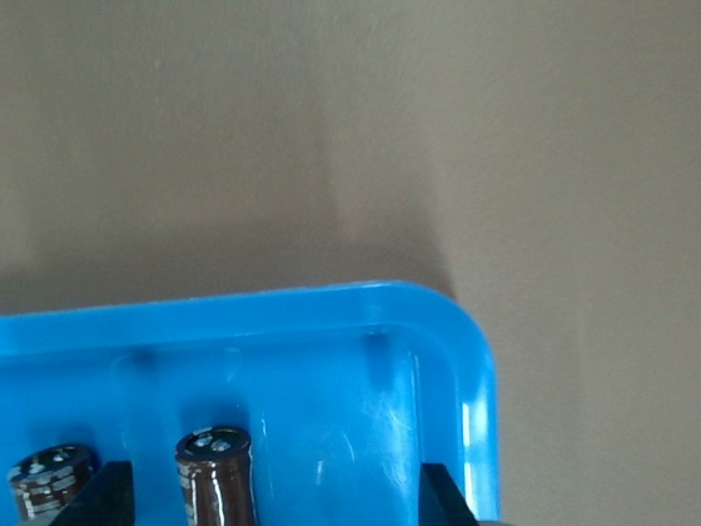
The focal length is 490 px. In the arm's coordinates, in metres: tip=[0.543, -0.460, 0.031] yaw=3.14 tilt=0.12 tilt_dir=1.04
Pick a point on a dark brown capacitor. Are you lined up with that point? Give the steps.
Dark brown capacitor: at (212, 456)
Going straight down, the gripper lands at: (287, 437)
Gap right in the image ≈ -0.026 m
Gap up in the image ≈ 0.004 m
Image right, in the arm's axes = (cos(yaw), sin(yaw)) = (cos(3.14), sin(3.14)) = (-1.000, 0.002)
Image up, in the arm's axes = (-sin(yaw), cos(yaw)) = (-0.002, -1.000)
Move = gap right * image right + gap up * image up = -0.026 * (-1.000, 0.002) + 0.004 * (-0.002, -1.000) = (0.026, -0.004) m
New position = tip + move = (0.543, -0.460) + (0.026, -0.004) = (0.569, -0.464) m
Distance to move = sqrt(0.026^2 + (-0.004)^2) = 0.026 m
Lined up (within 0.02 m)? 0.026 >= 0.02, so no
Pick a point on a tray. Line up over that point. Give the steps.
Tray: at (357, 382)
Going straight down, the gripper lands at: (287, 437)
Gap right in the image ≈ 0.028 m
Gap up in the image ≈ 0.024 m
Image right, in the arm's axes = (cos(yaw), sin(yaw)) = (cos(3.14), sin(3.14)) = (-1.000, 0.002)
Image up, in the arm's axes = (-sin(yaw), cos(yaw)) = (-0.002, -1.000)
Move = gap right * image right + gap up * image up = 0.028 * (-1.000, 0.002) + 0.024 * (-0.002, -1.000) = (-0.028, -0.024) m
New position = tip + move = (0.543, -0.460) + (-0.028, -0.024) = (0.515, -0.484) m
Distance to move = sqrt((-0.028)^2 + (-0.024)^2) = 0.037 m
Already lined up (within 0.02 m)? 0.037 >= 0.02, so no
